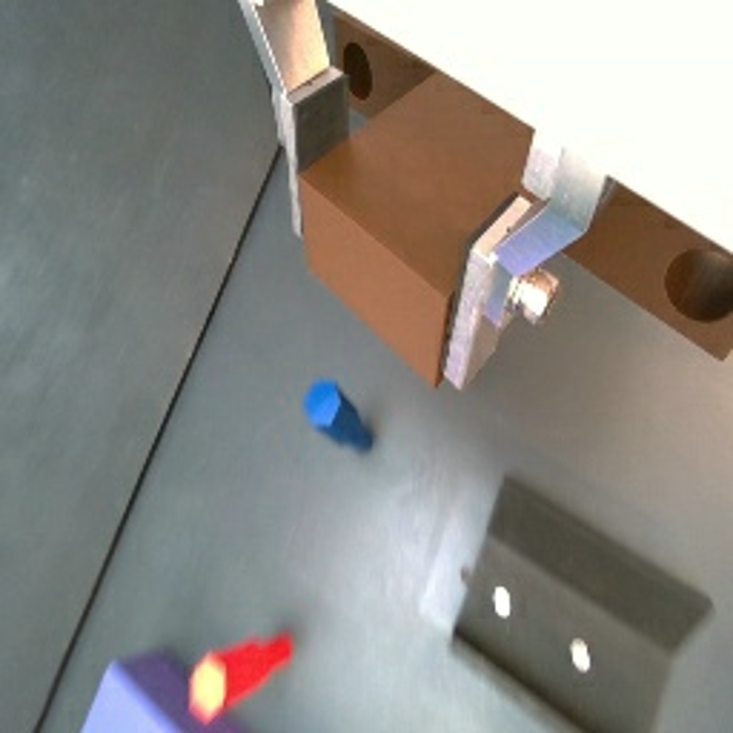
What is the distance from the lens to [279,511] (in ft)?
1.17

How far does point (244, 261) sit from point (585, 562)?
12.85 inches

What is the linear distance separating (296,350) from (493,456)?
0.17 meters

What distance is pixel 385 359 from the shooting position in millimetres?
361

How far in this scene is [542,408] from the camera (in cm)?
32.3

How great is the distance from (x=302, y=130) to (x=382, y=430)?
229 millimetres

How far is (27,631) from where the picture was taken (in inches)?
14.02

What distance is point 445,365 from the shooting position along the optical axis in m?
0.14

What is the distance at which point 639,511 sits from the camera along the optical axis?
294 millimetres

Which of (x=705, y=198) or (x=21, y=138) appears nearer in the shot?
(x=705, y=198)

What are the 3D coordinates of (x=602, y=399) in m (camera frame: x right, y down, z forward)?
(0.173, 0.016, 0.314)

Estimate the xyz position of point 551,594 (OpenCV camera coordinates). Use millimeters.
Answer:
(127, 110, 292)

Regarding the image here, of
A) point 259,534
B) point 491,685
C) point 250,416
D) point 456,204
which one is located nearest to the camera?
point 456,204

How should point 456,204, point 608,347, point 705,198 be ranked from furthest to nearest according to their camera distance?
1. point 608,347
2. point 456,204
3. point 705,198

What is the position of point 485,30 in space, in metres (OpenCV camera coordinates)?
(0.020, -0.040, 0.070)

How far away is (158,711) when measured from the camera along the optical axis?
11.64 inches

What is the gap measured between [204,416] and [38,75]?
228 millimetres

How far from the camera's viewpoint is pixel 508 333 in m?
0.34

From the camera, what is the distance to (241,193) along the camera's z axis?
16.11 inches

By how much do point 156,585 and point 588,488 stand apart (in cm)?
34.1

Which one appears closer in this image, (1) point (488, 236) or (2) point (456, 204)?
(1) point (488, 236)

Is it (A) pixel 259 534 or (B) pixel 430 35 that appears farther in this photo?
(A) pixel 259 534

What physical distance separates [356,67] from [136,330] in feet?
0.84
